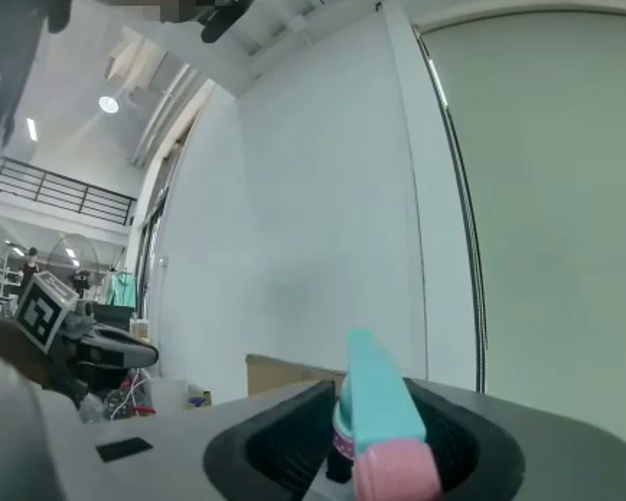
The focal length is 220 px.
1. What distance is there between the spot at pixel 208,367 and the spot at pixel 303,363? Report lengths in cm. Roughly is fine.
roughly 64 cm
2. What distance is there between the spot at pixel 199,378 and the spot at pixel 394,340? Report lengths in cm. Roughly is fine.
roughly 106 cm
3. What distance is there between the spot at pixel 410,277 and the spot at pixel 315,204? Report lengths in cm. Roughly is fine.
roughly 38 cm
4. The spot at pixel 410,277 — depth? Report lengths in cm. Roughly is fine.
roughly 44 cm
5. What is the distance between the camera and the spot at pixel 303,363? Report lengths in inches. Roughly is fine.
roughly 23 in
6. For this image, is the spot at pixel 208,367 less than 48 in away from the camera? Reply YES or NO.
YES
